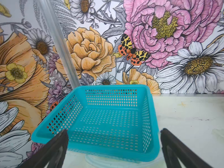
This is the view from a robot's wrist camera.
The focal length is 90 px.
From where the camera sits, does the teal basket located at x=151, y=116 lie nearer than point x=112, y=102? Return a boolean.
true
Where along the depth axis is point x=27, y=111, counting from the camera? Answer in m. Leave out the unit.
0.355
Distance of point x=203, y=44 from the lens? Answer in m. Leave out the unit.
0.363
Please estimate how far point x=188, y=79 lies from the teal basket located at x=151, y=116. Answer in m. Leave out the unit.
0.335
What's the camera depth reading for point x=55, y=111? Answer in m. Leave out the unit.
0.354
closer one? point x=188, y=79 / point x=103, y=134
point x=103, y=134
